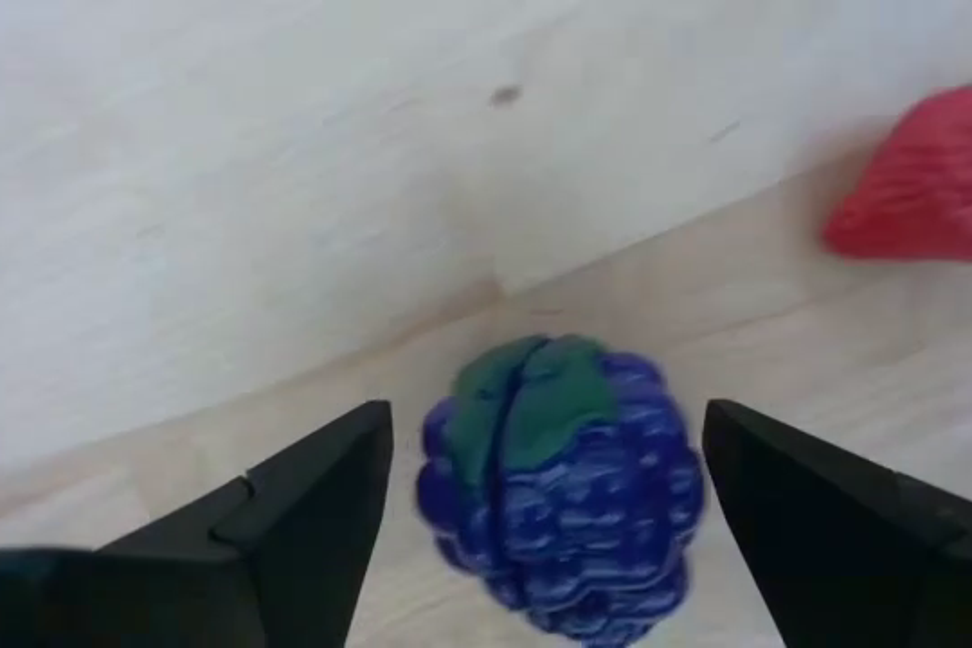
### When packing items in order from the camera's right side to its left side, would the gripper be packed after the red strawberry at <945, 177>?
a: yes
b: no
a

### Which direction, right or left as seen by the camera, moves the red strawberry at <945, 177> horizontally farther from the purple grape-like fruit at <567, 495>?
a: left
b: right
b

